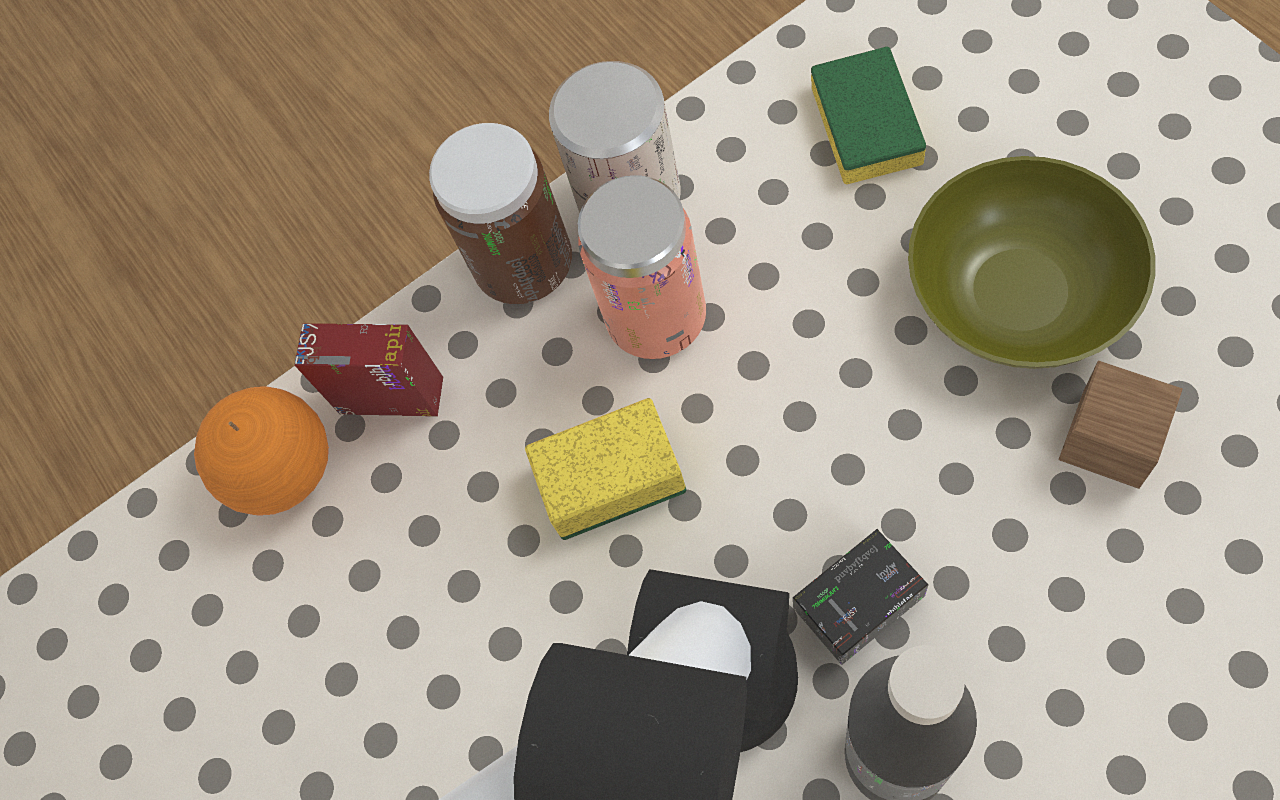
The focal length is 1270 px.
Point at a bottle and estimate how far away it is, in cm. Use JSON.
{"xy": [909, 725], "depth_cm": 54.4}
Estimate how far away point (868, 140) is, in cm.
86.7
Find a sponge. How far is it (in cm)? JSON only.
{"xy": [867, 115], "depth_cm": 87.5}
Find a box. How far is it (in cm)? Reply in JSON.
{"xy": [859, 596], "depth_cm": 74.2}
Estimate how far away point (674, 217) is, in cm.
74.4
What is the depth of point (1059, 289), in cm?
82.8
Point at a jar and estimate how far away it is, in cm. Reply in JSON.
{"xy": [501, 212], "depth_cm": 77.4}
